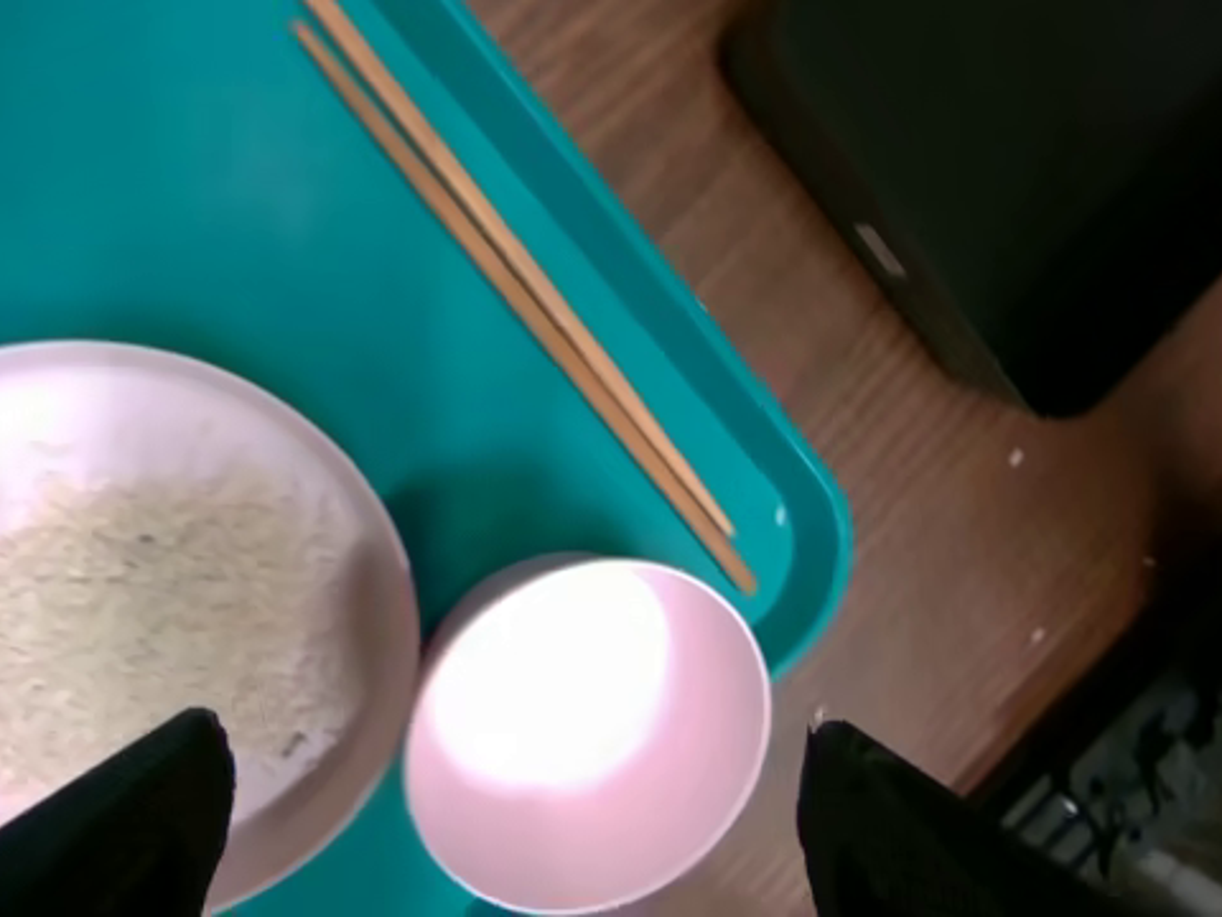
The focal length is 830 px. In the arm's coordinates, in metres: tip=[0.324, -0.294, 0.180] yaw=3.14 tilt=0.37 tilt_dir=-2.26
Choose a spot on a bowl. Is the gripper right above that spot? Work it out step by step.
Bowl: pixel (579, 727)
Where the gripper would land: (383, 469)
Offset right in the picture ≈ 0.066 m
Offset up in the picture ≈ -0.093 m
Picture right, in the arm's axes = (cos(yaw), sin(yaw)) = (cos(3.14), sin(3.14)) = (-1.000, 0.002)
Picture up, in the arm's axes = (-sin(yaw), cos(yaw)) = (-0.002, -1.000)
Move = offset right × picture right + offset up × picture up = 0.066 × (-1.000, 0.002) + (-0.093) × (-0.002, -1.000) = (-0.066, 0.093) m
New position = tip + move = (0.324, -0.294) + (-0.066, 0.093) = (0.258, -0.201) m
Distance to move = √((-0.066)² + 0.093²) = 0.114 m
Lined up (within 0.02 m)? 0.114 ≥ 0.02, so no
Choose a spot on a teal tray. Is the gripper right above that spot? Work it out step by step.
Teal tray: pixel (6, 177)
Where the gripper would land: (383, 469)
Offset right in the picture ≈ -0.104 m
Offset up in the picture ≈ 0.087 m
Picture right, in the arm's axes = (cos(yaw), sin(yaw)) = (cos(3.14), sin(3.14)) = (-1.000, 0.002)
Picture up, in the arm's axes = (-sin(yaw), cos(yaw)) = (-0.002, -1.000)
Move = offset right × picture right + offset up × picture up = -0.104 × (-1.000, 0.002) + 0.087 × (-0.002, -1.000) = (0.104, -0.087) m
New position = tip + move = (0.324, -0.294) + (0.104, -0.087) = (0.428, -0.381) m
Distance to move = √(0.104² + (-0.087)²) = 0.136 m
Lined up (within 0.02 m)? 0.136 ≥ 0.02, so no
